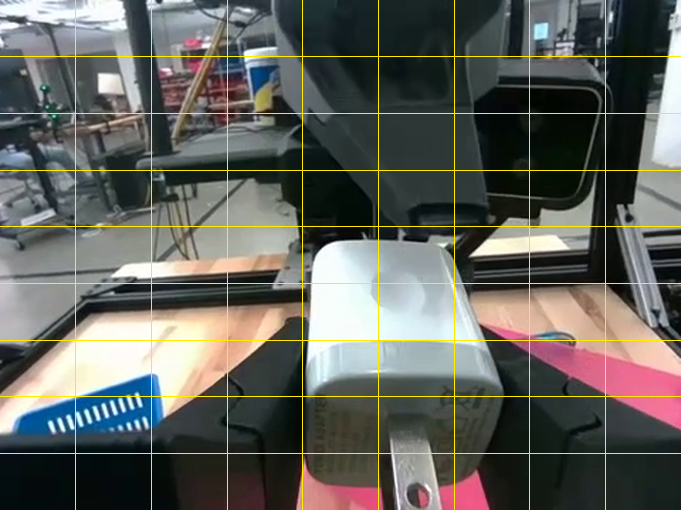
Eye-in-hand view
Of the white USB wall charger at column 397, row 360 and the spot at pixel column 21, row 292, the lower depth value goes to the white USB wall charger at column 397, row 360.
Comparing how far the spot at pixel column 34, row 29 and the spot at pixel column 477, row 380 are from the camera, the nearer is the spot at pixel column 477, row 380.
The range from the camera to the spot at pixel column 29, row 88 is 11.5 feet.
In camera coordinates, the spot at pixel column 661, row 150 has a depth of 12.1 feet.
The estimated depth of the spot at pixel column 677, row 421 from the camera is 1.0 feet.
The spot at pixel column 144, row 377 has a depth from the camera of 1.4 feet.
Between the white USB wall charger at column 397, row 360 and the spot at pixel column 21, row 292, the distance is 11.1 feet.
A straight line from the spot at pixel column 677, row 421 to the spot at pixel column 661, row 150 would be 13.9 feet long.
